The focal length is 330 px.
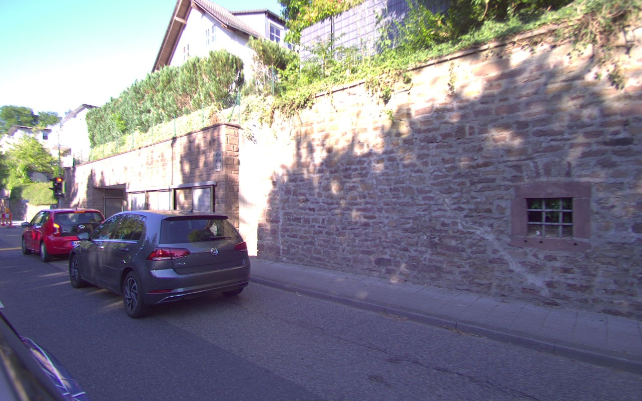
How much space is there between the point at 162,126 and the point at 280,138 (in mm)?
9820

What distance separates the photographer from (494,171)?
509 centimetres

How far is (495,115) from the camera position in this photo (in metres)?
5.06

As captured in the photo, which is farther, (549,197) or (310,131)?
(310,131)

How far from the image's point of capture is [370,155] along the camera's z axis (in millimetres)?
6478

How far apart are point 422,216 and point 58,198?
27033mm

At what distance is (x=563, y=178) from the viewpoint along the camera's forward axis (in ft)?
15.0

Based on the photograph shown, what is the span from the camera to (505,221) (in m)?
5.03

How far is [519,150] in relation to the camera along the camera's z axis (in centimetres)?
487

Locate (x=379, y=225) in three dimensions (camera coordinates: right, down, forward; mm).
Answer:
(1223, 480, 6421)

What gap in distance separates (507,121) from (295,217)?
4685 mm

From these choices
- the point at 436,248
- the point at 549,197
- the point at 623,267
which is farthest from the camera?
the point at 436,248

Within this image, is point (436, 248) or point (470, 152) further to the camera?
point (436, 248)

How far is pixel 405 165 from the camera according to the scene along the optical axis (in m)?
6.01

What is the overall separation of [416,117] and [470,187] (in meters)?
1.50

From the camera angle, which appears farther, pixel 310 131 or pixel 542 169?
pixel 310 131

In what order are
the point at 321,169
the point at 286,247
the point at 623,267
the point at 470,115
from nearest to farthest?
the point at 623,267
the point at 470,115
the point at 321,169
the point at 286,247

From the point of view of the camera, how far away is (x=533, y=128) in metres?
4.76

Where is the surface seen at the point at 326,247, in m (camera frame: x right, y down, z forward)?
(0.23, 1.02, 7.31)

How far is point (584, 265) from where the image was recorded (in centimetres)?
441

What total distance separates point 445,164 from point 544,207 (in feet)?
5.27

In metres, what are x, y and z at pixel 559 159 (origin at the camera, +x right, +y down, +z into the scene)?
(3.35, -0.53, 4.59)

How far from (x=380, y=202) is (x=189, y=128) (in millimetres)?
9749
